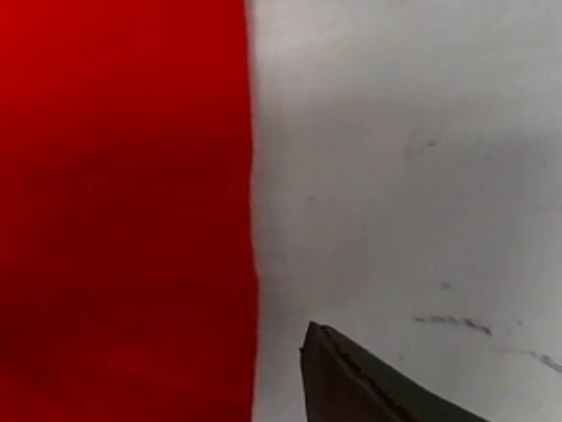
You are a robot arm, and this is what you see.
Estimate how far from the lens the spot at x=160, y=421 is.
Approximately 16.8 centimetres.

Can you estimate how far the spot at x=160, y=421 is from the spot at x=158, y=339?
Approximately 2.3 centimetres.

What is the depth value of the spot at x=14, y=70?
Approximately 12.9 centimetres.

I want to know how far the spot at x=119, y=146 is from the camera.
Approximately 13.6 centimetres.

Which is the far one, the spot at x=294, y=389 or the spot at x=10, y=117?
The spot at x=294, y=389.

